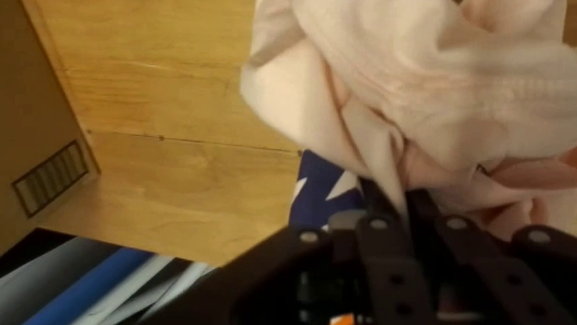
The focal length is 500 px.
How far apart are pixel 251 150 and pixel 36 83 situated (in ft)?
0.664

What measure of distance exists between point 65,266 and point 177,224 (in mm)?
879

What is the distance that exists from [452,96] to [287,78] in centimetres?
5.2

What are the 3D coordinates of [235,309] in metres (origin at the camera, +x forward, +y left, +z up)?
(0.097, 0.010, -0.028)

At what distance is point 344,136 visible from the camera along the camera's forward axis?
0.156 metres

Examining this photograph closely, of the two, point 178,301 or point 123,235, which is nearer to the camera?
point 178,301

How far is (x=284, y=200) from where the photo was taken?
1.399ft

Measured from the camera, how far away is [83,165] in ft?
1.626

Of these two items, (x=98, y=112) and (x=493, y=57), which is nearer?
(x=493, y=57)

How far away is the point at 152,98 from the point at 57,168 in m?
0.121

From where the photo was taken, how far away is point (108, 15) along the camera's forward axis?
396 millimetres

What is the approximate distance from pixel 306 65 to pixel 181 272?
1.035 metres

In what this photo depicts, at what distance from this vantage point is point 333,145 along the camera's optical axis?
0.511 feet

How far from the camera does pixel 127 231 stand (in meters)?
0.549

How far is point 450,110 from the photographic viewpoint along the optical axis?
143 mm

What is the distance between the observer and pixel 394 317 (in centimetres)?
8.8

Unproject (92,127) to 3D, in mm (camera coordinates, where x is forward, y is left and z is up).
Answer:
(479, 187, 33)

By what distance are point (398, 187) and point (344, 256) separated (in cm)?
3.6

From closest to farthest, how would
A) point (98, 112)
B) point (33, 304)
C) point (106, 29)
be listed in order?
point (106, 29)
point (98, 112)
point (33, 304)

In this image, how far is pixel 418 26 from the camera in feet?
0.463

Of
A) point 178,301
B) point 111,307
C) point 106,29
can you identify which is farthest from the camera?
point 111,307

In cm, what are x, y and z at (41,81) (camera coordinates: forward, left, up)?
(44.4, 22.0, 7.3)
